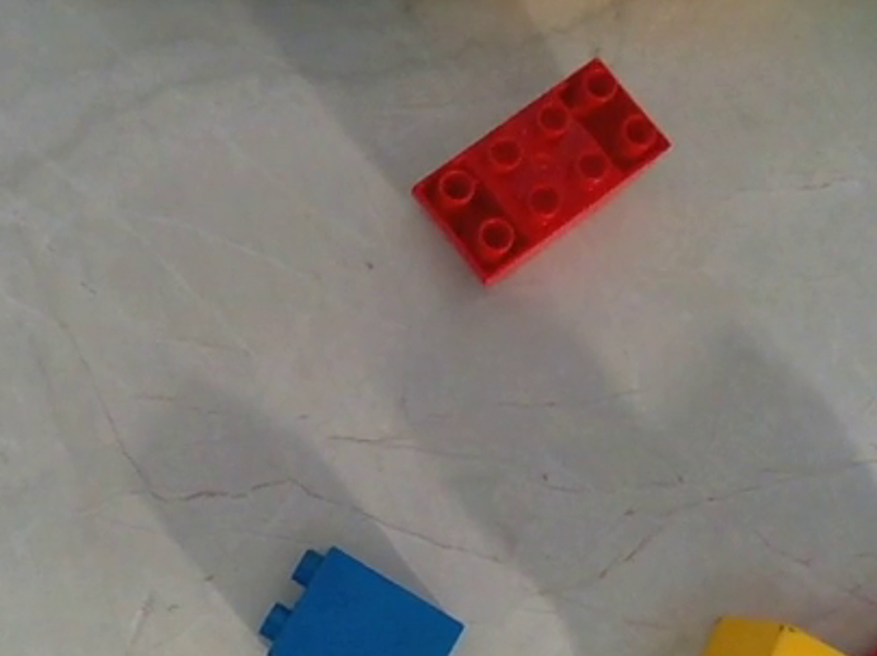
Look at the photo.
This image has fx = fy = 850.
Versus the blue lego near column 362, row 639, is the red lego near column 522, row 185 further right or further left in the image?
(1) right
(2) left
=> (1) right
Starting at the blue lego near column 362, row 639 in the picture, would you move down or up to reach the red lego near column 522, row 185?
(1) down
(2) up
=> (2) up
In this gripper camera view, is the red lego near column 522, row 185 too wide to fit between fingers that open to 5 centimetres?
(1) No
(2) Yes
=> (1) No
